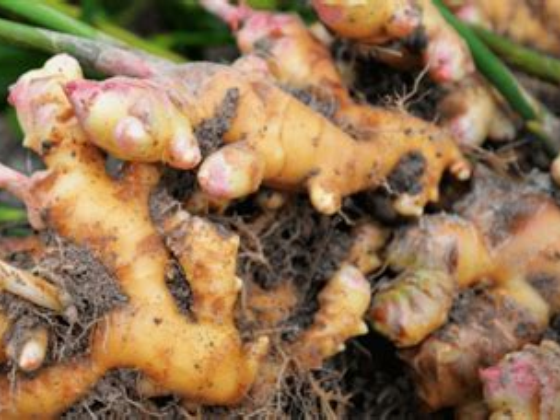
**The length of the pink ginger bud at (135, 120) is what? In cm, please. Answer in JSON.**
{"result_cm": 5.0}

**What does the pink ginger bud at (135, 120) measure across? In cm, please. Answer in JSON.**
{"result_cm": 2.7}

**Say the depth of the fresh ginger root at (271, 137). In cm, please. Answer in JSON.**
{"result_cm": 57.1}

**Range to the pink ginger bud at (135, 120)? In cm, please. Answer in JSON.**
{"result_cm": 53.3}

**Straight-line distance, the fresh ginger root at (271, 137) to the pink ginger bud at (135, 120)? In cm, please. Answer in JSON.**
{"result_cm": 6.1}

